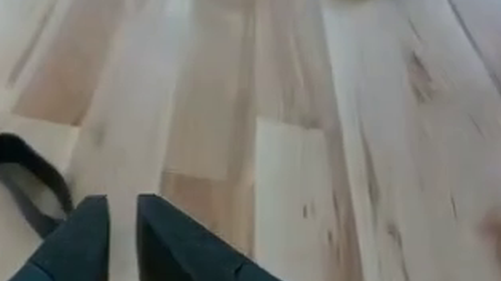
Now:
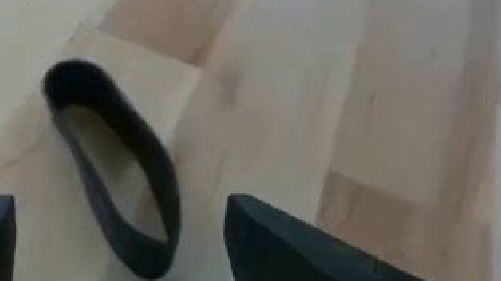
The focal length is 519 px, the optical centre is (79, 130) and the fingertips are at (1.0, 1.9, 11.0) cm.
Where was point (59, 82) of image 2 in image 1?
out of view
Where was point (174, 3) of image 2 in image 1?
[58, 90]
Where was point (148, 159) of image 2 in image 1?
[55, 185]
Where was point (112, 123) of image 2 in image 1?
[31, 169]
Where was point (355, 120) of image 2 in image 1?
[176, 140]
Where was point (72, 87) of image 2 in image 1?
[3, 150]
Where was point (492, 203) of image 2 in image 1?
[254, 172]
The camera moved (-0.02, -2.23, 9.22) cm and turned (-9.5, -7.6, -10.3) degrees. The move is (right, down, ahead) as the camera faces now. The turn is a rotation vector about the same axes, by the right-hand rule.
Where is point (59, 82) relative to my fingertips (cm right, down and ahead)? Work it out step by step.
In image 1: out of view, so can't triangulate
Estimated depth ≈ 14.9 cm
Right of the camera = (x - centre x) * depth / focal length = (59 - 79) * 14.9 / 519 = -0.6 cm
Down from the camera = (y - centre y) * depth / focal length = (82 - 130) * 14.9 / 519 = -1.4 cm
Offset = (right, down, depth) - fingertips = (-0.6, -1.4, 14.9) - (1.0, 1.9, 11.0) = (-1.6, -3.3, 3.9) cm
Between the fingers? no
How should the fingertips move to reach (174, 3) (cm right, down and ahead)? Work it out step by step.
In image 1: (58, 90)
Lens distortion: small
Corrected for the turn = (58, 90) rotated by (9.5, 7.6, 10.3) degrees = (143, 5)
Disparity in x = 143 - 174 = -31 px
Pixels from centre = 143 - 79 = 64 px
Depth = (focal length * move right - pixels from centre * move ahead) / disparity = (519 * (-0.02) - 64 * 9.22) / (-31) = (-10.38 - 590.08) / (-31) = -600.46 / (-31) = 19.4 cm
Right of the camera = (x - centre x) * depth / focal length = (174 - 79) * 19.4 / 519 = 3.6 cm
Down from the camera = (y - centre y) * depth / focal length = (3 - 130) * 19.4 / 519 = -4.7 cm
Offset = (right, down, depth) - fingertips = (3.6, -4.7, 19.4) - (1.0, 1.9, 11.0) = (2.6, -6.6, 8.4) cm
Between the fingers? no
